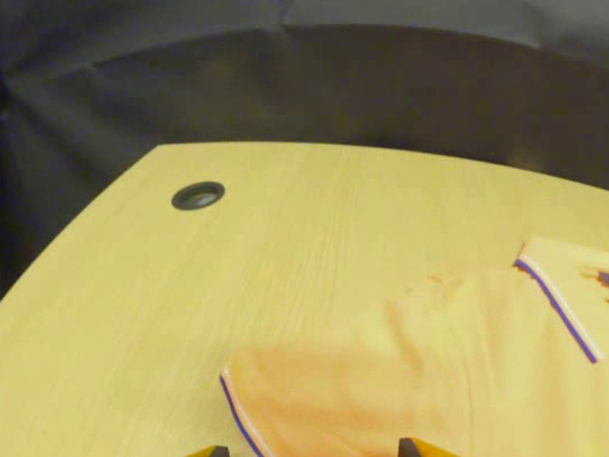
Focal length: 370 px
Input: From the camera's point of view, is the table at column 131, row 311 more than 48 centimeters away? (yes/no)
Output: no
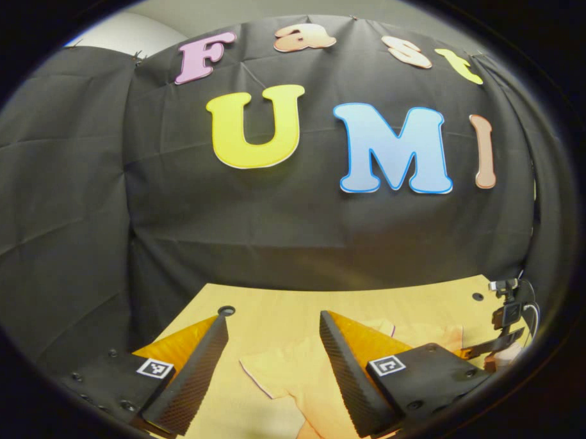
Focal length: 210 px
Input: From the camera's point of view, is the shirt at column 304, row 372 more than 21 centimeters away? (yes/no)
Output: yes
